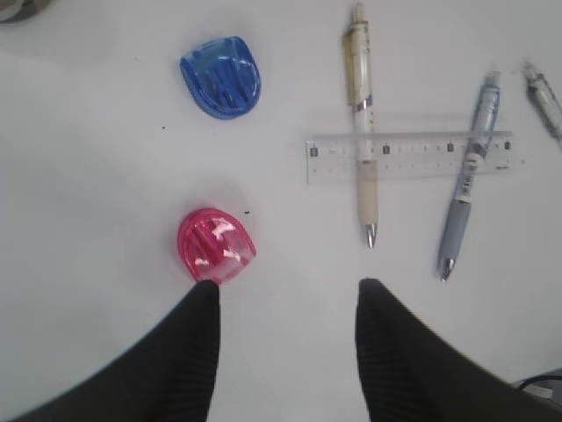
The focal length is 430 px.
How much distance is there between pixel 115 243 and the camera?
225 millimetres

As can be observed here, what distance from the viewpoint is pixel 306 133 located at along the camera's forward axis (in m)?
0.260

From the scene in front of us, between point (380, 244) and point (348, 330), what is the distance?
5.9cm

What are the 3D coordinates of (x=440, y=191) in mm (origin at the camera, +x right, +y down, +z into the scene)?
(109, -4, 297)

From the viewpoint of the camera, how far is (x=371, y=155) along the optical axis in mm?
267

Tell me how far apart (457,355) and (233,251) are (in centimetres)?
16.1

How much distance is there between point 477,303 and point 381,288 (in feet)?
0.785

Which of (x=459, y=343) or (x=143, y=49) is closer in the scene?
(x=143, y=49)

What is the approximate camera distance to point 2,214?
20.7 centimetres

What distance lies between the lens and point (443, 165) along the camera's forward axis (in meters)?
0.288

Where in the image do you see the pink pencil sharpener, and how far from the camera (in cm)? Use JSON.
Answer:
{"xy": [217, 245], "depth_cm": 22.8}

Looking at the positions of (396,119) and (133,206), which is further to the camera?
(396,119)

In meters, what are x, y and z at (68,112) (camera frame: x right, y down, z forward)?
(-0.105, -0.041, 0.215)

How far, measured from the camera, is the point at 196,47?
0.770 feet

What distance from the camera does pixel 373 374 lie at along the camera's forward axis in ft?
0.341

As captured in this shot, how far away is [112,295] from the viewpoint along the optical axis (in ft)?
0.743

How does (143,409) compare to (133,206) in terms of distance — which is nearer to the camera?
(143,409)

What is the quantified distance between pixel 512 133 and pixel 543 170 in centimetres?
4.3

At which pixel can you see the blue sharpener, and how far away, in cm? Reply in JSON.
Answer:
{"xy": [221, 76], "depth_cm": 22.3}
